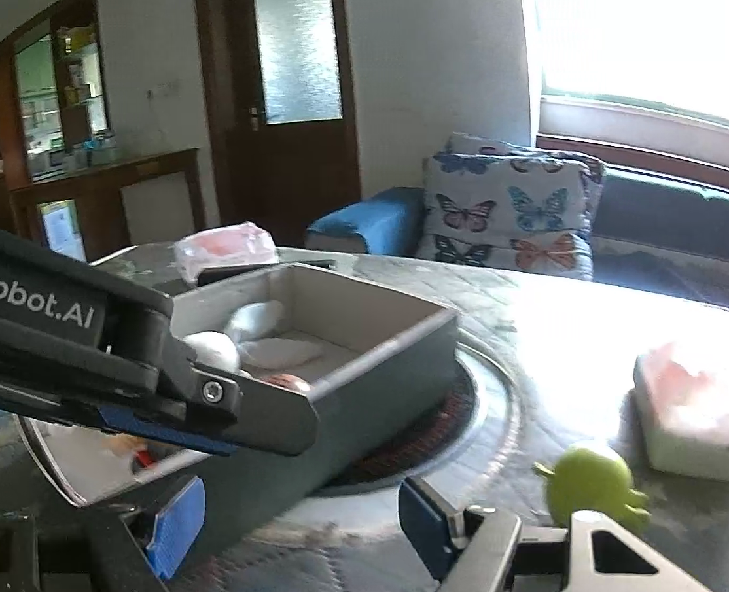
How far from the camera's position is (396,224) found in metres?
1.594

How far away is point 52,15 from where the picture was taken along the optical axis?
2498 millimetres

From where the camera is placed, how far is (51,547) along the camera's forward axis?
0.066 meters

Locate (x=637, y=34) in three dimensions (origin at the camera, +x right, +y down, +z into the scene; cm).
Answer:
(148.5, -143.9, 203.2)

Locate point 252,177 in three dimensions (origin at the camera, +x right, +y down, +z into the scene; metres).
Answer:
(-0.603, -0.668, 2.603)

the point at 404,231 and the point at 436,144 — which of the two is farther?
the point at 436,144

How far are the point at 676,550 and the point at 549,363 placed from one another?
0.722 feet

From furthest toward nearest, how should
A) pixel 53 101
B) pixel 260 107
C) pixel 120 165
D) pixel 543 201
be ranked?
pixel 53 101 > pixel 260 107 > pixel 120 165 > pixel 543 201

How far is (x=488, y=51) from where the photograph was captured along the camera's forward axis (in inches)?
69.69

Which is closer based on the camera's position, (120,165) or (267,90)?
(120,165)

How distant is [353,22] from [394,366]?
2.062 meters

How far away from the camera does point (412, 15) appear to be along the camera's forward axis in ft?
5.980

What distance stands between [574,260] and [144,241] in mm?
2468

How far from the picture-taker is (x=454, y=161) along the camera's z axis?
1.687 meters

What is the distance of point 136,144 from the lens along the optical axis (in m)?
2.606

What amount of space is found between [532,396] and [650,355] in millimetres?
103

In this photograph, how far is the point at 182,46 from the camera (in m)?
2.296

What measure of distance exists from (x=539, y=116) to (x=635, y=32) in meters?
0.812

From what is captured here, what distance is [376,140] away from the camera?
6.838 ft

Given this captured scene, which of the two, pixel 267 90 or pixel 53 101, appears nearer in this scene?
pixel 267 90

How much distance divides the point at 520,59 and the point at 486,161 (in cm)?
54.4

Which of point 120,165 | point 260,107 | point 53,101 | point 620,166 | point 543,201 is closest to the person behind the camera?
point 543,201

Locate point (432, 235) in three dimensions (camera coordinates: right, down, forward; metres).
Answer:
(0.237, -0.214, 1.681)
